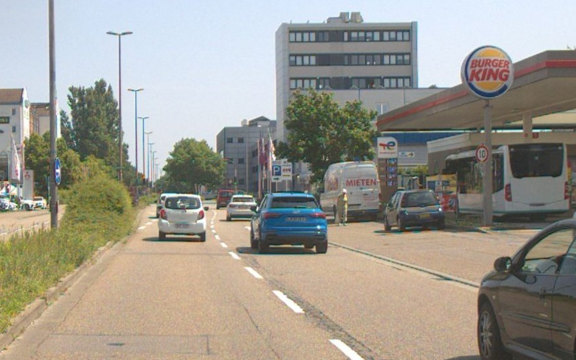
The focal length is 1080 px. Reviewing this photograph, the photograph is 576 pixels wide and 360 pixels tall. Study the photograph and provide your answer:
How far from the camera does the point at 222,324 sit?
43.1 ft

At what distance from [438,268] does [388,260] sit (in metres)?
3.60

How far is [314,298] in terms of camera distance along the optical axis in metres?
16.7

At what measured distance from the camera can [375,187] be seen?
51.7 metres

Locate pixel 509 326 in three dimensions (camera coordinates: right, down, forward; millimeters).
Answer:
(1924, 1221, 9638)

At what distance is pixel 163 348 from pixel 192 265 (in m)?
13.6

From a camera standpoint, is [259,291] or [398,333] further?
[259,291]

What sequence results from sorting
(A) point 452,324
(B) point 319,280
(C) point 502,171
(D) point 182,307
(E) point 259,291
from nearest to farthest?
(A) point 452,324, (D) point 182,307, (E) point 259,291, (B) point 319,280, (C) point 502,171

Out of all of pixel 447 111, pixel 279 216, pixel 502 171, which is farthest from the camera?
pixel 447 111

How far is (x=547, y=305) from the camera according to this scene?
8558 mm

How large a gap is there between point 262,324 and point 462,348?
287 cm

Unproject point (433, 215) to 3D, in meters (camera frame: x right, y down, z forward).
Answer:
(5.21, 1.22, 39.61)

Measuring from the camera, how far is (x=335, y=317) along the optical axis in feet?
46.6

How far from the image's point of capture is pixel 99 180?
39.2 meters

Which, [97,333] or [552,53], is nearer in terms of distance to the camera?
[97,333]

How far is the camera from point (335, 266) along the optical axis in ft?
79.6

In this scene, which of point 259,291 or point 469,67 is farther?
point 469,67

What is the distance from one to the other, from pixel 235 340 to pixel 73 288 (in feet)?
21.6

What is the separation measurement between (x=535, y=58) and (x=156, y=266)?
20.5m

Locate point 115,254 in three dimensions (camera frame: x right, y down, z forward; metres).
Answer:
(-4.54, 1.86, 28.11)

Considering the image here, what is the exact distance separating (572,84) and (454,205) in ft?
24.9

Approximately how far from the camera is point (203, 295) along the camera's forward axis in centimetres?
1703

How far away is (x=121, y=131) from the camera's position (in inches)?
2418
